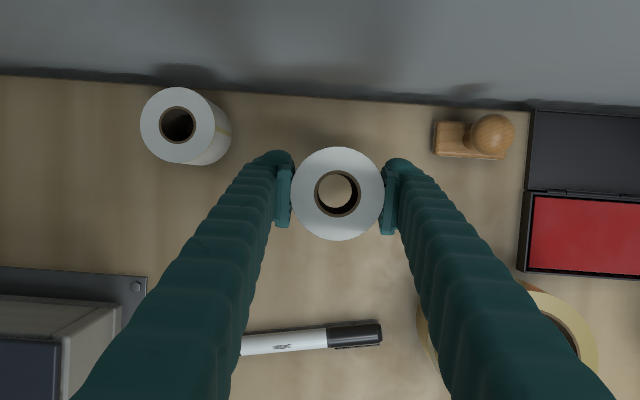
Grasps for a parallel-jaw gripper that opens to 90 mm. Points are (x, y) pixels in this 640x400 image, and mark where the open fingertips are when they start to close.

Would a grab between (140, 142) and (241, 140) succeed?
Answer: Yes

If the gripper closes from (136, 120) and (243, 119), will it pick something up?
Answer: Yes

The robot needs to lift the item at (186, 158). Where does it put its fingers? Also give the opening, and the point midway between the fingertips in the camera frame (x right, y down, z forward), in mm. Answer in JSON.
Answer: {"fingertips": [[137, 136], [243, 126]], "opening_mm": 89, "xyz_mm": [-108, -57, 367]}

